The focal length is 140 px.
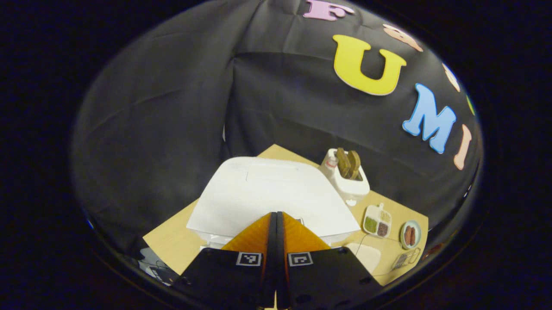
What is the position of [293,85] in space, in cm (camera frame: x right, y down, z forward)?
(8.1, -38.8, 56.5)

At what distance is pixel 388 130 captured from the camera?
0.46 m

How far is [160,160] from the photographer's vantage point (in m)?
0.52

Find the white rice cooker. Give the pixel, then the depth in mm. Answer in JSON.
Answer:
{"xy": [267, 193], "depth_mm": 185}

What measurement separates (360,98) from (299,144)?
403mm

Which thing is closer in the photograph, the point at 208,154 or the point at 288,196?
the point at 288,196

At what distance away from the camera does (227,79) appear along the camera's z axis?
0.63 metres

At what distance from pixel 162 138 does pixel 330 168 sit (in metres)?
0.72

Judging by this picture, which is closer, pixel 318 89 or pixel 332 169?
pixel 332 169

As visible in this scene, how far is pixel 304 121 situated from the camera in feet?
2.09

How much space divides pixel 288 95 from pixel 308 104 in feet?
0.36

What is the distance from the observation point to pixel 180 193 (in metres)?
0.70

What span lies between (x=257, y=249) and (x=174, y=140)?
2.321 ft

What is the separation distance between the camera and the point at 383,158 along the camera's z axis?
53.1cm

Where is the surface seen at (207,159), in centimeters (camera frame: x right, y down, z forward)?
(-43.8, 1.2, 80.5)

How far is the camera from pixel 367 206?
482 mm

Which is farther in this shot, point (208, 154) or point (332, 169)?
point (208, 154)

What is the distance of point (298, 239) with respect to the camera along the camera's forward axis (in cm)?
8.7
